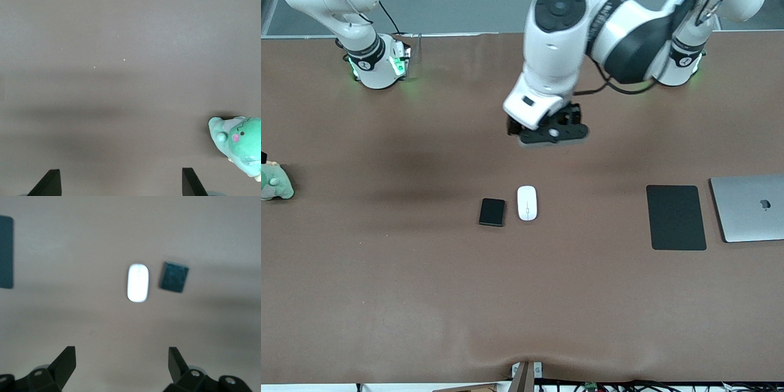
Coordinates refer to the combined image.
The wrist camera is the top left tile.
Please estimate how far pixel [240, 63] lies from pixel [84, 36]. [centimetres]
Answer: The direct distance between pixel [240, 63] and pixel [84, 36] works out to 41.3 centimetres.
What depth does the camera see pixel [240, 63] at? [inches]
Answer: Relative to the camera, pixel [240, 63] sits at a depth of 21.0 inches.
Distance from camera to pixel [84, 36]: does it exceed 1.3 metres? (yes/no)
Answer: no
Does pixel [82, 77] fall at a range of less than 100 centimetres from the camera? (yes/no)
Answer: yes
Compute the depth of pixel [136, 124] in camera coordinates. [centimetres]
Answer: The camera sees pixel [136, 124] at a depth of 58.9 centimetres.
